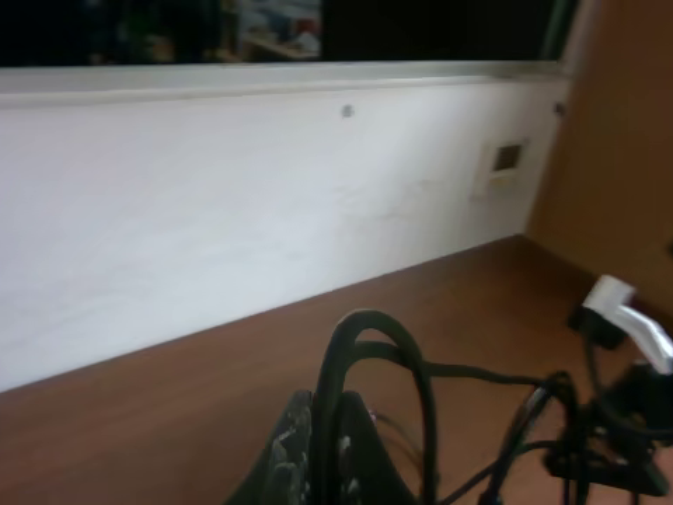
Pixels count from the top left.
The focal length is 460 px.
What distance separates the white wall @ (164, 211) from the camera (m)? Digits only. 0.599
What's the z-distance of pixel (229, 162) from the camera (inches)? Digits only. 24.2
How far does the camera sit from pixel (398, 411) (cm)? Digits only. 62.7
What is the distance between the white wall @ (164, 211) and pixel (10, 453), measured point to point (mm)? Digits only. 335
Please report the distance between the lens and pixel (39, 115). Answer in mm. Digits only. 472
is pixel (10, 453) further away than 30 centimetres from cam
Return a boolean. True
